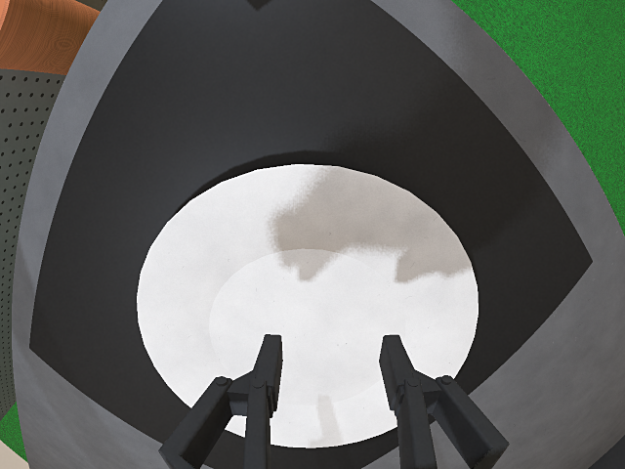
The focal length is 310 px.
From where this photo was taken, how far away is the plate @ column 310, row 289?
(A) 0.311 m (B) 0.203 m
B
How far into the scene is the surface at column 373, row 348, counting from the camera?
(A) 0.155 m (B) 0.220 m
B
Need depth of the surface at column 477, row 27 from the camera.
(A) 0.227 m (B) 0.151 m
B
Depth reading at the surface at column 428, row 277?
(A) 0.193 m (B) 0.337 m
A
